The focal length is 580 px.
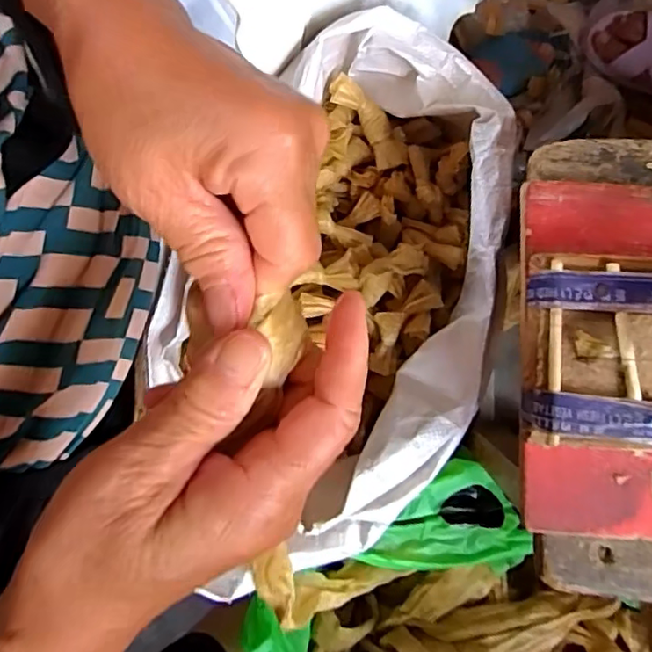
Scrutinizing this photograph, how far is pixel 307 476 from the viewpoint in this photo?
195 millimetres

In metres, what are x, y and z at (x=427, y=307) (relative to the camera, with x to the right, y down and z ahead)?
(0.076, -0.017, 0.427)

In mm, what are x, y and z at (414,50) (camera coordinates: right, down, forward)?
(62, -195, 377)

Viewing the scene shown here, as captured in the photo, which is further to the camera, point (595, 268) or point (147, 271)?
point (147, 271)

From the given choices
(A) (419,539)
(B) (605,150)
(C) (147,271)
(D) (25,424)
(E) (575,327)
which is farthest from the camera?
(A) (419,539)

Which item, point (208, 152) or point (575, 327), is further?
point (575, 327)

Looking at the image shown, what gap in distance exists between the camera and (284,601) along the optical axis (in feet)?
1.475

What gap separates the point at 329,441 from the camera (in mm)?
196

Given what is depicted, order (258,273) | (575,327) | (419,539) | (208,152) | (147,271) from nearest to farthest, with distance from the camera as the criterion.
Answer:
(208,152) → (258,273) → (575,327) → (147,271) → (419,539)

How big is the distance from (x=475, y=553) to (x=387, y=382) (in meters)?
0.221

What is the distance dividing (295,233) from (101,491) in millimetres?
95

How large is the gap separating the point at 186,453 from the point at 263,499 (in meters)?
0.027

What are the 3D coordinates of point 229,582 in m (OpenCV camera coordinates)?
(-0.066, 0.175, 0.460)

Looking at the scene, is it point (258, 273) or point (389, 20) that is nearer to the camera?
point (258, 273)

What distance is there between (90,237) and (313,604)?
34.8 cm

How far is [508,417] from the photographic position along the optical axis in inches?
28.16

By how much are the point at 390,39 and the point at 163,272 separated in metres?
0.222

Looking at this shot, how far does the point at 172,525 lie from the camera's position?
0.609 feet

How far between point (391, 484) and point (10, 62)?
331mm

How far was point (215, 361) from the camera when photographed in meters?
0.194

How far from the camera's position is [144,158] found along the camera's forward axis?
0.177 meters

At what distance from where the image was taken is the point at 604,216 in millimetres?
283

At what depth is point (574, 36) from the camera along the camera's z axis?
0.661 m
